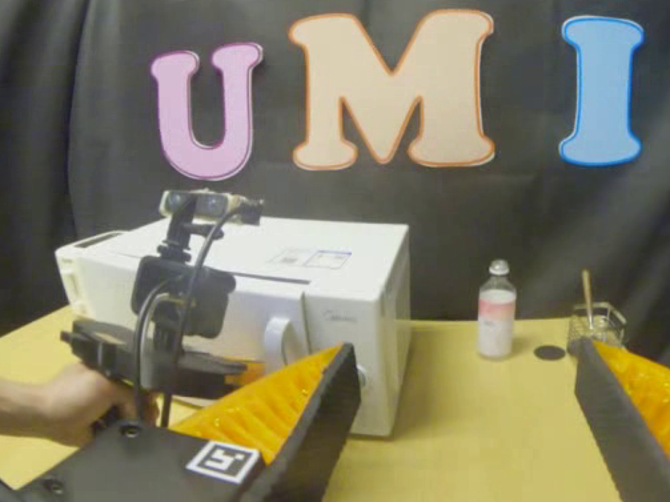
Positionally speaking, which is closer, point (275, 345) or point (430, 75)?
point (275, 345)

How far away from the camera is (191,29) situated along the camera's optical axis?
72.6cm

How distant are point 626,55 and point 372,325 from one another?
0.676 meters

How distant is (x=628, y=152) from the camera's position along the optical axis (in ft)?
2.003

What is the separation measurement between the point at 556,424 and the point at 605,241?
40.4 cm

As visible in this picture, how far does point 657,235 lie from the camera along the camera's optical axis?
63.9 cm

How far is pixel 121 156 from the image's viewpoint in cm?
82.6

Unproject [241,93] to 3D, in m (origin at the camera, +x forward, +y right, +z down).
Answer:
(0.765, -0.195, -0.326)

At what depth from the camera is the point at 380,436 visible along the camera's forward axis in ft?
1.709

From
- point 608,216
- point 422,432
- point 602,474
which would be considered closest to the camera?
point 602,474

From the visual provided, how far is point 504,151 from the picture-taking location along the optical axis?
0.675 meters

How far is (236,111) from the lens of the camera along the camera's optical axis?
0.780m

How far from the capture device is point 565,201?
67.4 cm

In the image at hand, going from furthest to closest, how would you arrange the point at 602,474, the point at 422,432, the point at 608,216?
the point at 608,216
the point at 422,432
the point at 602,474

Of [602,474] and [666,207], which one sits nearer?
[602,474]

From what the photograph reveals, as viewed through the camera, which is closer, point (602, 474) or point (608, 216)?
point (602, 474)

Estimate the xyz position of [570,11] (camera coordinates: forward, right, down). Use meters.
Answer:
(0.552, 0.395, -0.475)

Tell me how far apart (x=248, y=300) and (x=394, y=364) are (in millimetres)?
209

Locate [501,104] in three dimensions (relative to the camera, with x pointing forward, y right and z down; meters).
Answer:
(0.649, 0.279, -0.283)

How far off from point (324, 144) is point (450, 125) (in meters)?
0.233

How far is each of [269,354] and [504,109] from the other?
0.576 metres

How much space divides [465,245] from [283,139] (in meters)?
0.406

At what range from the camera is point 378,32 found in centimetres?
66.6
